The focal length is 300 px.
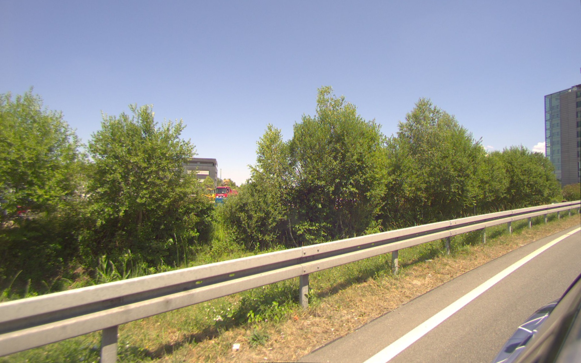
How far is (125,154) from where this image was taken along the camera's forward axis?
418 inches

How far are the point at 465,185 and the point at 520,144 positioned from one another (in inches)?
896

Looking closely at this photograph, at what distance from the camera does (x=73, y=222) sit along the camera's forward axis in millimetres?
12321

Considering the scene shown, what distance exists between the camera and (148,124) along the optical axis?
1108 centimetres

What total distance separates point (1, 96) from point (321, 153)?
13.7 m

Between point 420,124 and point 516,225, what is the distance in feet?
53.1

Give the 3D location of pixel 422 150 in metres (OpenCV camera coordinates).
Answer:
(11.08, -2.13, 24.42)

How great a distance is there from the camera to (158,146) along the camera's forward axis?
39.4ft

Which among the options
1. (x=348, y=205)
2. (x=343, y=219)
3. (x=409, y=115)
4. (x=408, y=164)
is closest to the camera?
(x=348, y=205)

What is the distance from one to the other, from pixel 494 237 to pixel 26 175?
13.7m

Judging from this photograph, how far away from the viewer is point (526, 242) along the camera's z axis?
7571mm

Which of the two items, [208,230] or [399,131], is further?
[399,131]

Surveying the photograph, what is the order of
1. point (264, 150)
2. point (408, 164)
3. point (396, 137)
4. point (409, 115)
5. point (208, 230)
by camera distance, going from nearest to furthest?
point (208, 230), point (264, 150), point (408, 164), point (396, 137), point (409, 115)

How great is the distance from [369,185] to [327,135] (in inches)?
149

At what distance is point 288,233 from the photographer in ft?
62.8

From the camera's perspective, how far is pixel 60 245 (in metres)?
11.9

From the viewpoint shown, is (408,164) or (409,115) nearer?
(408,164)

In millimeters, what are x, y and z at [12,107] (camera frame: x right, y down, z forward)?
(-9057, -2238, 9923)

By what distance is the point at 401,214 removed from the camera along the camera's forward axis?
23.8 meters

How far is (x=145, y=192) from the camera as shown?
41.2 ft

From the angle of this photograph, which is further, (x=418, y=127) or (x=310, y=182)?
(x=418, y=127)

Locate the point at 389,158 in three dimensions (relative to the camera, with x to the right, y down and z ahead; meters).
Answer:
(7.94, -1.41, 23.07)

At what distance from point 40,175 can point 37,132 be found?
4.22 ft
